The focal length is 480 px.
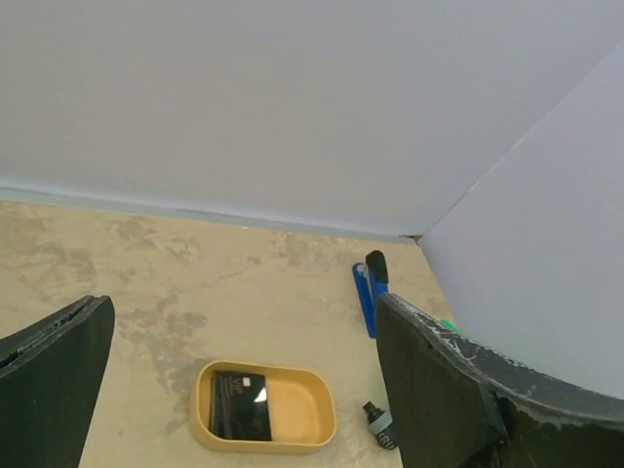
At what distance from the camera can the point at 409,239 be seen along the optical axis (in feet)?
3.456

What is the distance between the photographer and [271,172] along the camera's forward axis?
31.36 inches

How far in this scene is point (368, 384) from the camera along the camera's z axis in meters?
0.757

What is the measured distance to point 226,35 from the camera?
0.585m

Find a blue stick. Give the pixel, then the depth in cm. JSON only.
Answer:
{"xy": [365, 292], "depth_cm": 86.1}

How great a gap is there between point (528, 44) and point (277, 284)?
526 millimetres

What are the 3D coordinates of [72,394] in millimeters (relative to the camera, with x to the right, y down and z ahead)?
(-58, 39, 111)

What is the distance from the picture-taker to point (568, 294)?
2.644 ft

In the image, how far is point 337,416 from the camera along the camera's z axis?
27.31 inches

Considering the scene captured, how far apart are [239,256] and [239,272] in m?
0.032

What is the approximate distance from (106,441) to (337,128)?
53.8cm

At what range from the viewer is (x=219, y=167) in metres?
0.758

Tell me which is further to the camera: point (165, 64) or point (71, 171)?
point (71, 171)

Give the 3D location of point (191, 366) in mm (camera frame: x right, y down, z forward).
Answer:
(-161, 176, 631)

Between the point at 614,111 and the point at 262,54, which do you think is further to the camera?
the point at 614,111

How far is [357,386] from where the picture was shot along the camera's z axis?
0.742 metres

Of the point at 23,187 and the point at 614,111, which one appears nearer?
the point at 23,187

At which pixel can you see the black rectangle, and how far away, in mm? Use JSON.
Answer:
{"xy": [237, 405], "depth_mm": 599}

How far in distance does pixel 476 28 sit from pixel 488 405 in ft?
2.343
